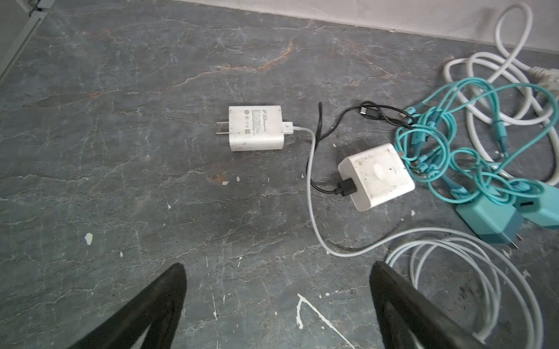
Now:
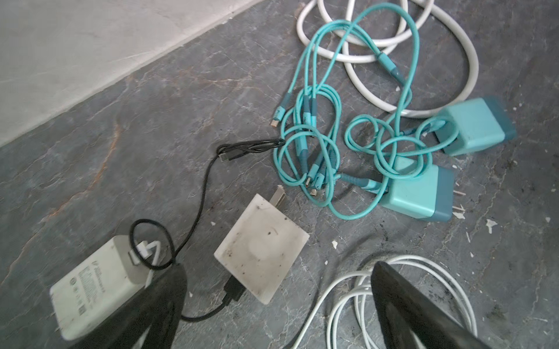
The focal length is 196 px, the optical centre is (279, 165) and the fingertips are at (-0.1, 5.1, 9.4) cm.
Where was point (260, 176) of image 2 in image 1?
[378, 139]
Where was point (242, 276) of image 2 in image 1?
[363, 180]
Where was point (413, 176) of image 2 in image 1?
[499, 200]
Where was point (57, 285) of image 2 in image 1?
[235, 107]
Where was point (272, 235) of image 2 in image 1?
[392, 171]
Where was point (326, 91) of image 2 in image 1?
[448, 119]
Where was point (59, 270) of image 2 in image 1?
[219, 103]
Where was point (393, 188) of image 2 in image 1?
[479, 200]
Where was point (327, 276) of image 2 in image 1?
[400, 227]
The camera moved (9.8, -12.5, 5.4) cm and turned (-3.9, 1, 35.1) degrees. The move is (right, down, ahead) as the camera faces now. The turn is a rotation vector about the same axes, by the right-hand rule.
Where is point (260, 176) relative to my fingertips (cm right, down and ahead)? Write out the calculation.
In image 1: (378, 139)
Lens distortion: small
Corrected for the turn = (378, 139) rotated by (3.9, -1, -35.1) degrees = (339, 74)
Disparity in y = 74 − 176 = -102 px
Pixels from centre = 74 − 165 = -91 px
Depth = (focal length × move down − pixels from centre × move ahead) / disparity = (196 × (-12.5) − (-91) × 5.4) / (-102) = (-2450 − (-491.4)) / (-102) = -1958.6 / (-102) = 19.2 cm
Right of the camera = (x − centre x) × depth / focal length = (260 − 279) × 19.2 / 196 = -1.9 cm
Down from the camera = (y − centre y) × depth / focal length = (176 − 165) × 19.2 / 196 = 1.1 cm
Offset = (right, down, depth) − fingertips = (-1.9, 1.1, 19.2) − (-0.1, 5.1, 9.4) = (-1.8, -4.0, 9.8) cm
Between the fingers? no
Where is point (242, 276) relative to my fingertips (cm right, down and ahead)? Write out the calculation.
In image 1: (363, 180)
Lens distortion: small
Corrected for the turn = (363, 180) rotated by (3.9, -1, -35.1) degrees = (349, 117)
Disparity in y = 117 − 276 = -159 px
Pixels from centre = 117 − 165 = -48 px
Depth = (focal length × move down − pixels from centre × move ahead) / disparity = (196 × (-12.5) − (-48) × 5.4) / (-159) = (-2450 − (-259.2)) / (-159) = -2190.8 / (-159) = 13.8 cm
Right of the camera ≈ -2.7 cm
Down from the camera ≈ 7.4 cm
Offset = (right, down, depth) − fingertips = (-2.7, 7.4, 13.8) − (-0.1, 5.1, 9.4) = (-2.6, 2.3, 4.4) cm
Between the fingers? no
